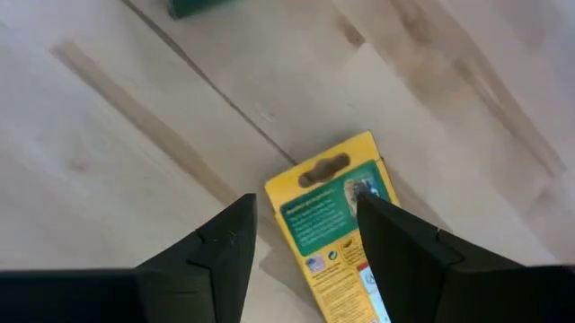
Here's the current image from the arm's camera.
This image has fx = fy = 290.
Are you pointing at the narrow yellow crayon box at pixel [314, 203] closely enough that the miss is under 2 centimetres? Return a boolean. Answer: false
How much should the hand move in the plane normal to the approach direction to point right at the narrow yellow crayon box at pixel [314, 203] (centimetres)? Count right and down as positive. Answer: 0.6, 3.0
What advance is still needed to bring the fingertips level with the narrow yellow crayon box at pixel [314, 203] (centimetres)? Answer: 5.8
